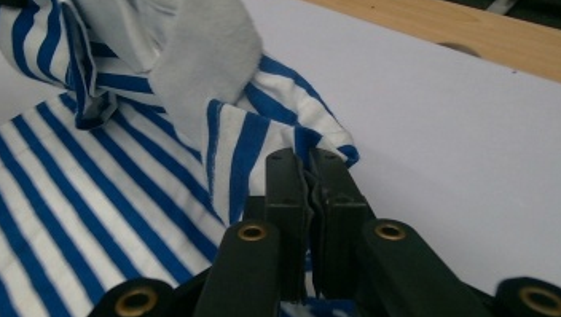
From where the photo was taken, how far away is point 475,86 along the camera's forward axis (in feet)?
0.786

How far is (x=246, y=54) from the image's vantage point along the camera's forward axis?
144 mm

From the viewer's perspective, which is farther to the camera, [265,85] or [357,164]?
[357,164]

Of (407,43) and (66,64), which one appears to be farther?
(407,43)

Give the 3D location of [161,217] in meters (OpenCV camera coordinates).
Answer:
(-0.067, 0.033, 0.194)

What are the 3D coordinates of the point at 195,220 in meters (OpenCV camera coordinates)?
(-0.047, 0.034, 0.191)

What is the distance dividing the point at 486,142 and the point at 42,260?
262 millimetres

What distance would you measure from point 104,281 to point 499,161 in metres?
0.225

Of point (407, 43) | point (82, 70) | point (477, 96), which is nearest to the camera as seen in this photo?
point (82, 70)

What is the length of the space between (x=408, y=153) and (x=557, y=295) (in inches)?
6.23

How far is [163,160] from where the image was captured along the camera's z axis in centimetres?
22.0

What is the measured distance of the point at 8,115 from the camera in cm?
26.2

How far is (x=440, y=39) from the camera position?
1.000ft

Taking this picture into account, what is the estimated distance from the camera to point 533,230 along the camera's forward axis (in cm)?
17.4

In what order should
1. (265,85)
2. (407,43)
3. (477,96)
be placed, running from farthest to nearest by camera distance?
(407,43)
(477,96)
(265,85)

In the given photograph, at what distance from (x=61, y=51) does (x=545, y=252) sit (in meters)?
0.270

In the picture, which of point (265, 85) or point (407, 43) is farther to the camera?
point (407, 43)

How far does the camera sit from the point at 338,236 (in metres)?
0.075

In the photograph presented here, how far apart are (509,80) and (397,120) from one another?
8.8 cm

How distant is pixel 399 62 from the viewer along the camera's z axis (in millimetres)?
260

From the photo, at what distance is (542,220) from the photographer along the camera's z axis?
177mm

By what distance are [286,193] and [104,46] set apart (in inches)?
6.34

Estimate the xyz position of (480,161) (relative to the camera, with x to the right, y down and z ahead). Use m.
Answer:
(0.115, 0.002, 0.202)
